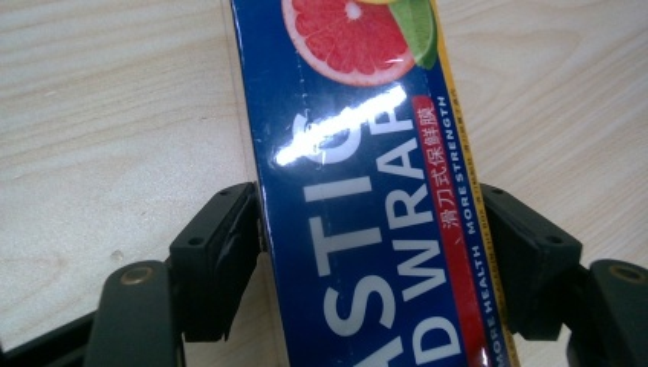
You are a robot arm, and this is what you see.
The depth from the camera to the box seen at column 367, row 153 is 6.9 centimeters.
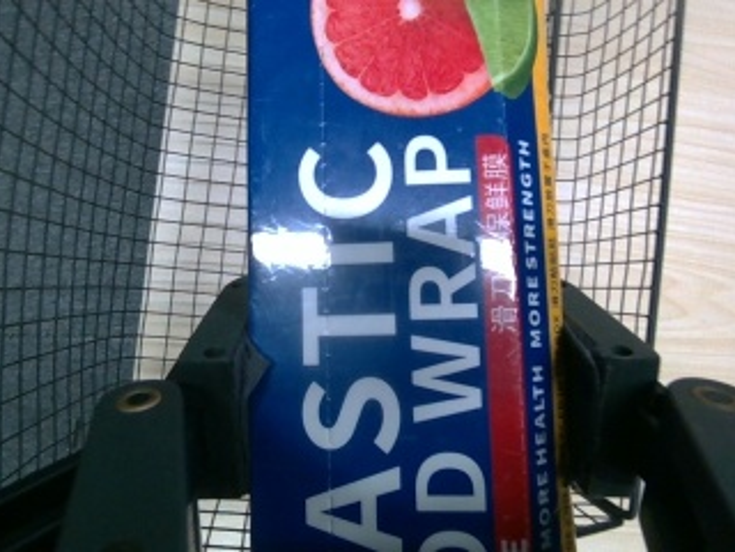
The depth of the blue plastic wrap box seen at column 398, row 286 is 7.9 centimeters.
